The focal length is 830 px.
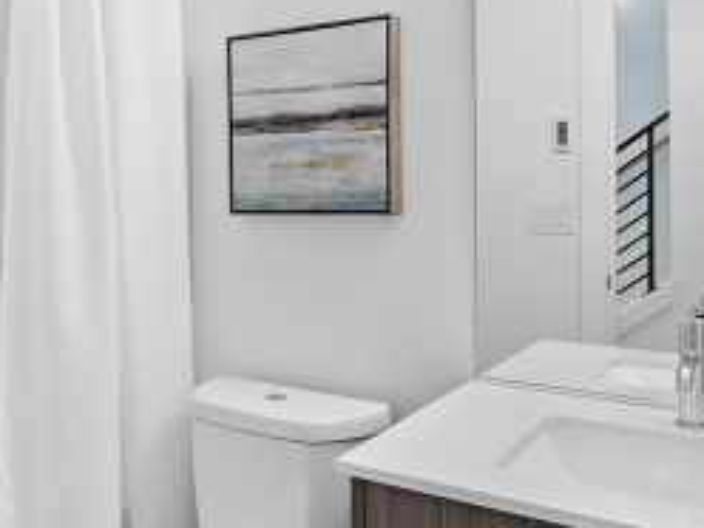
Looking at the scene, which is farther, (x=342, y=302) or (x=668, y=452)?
(x=342, y=302)

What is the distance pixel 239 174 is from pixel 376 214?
1.28 ft

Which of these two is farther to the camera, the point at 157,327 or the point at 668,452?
the point at 157,327

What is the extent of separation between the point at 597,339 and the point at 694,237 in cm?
26

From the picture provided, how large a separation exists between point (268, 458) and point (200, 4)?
1177 mm

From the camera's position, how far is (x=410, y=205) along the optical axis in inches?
74.5

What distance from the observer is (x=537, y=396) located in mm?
1714

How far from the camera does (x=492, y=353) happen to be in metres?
1.80

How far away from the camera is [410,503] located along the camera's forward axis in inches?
50.6

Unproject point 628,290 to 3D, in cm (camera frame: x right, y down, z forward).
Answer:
(53, 5, 169)

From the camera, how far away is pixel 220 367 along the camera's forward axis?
2165 mm

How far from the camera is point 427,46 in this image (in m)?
1.86

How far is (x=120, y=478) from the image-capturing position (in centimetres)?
190

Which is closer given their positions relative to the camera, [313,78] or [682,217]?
[682,217]

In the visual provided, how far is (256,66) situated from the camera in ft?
6.68

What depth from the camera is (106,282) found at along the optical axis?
1.78 m

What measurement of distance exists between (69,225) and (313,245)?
23.0 inches

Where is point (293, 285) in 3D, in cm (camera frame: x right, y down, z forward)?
(-15, 5, 204)

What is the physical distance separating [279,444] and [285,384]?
1.07 feet

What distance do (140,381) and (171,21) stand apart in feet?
2.85

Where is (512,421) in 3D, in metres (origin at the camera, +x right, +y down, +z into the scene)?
(0.29, 0.29, 1.55)
